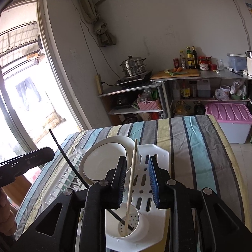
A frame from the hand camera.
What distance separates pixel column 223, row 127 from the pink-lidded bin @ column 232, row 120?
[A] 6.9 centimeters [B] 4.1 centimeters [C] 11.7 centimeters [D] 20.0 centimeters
[C] 11.7 centimeters
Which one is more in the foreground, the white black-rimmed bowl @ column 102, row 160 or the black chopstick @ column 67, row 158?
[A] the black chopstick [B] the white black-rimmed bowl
[A] the black chopstick
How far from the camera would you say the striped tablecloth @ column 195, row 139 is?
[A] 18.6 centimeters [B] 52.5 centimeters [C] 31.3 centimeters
[C] 31.3 centimeters
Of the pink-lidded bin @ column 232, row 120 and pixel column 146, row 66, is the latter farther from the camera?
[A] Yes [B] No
[A] Yes
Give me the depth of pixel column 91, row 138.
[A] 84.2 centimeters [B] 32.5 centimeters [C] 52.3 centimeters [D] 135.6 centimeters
[C] 52.3 centimeters
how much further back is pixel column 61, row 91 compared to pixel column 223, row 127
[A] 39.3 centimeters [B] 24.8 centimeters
[B] 24.8 centimeters
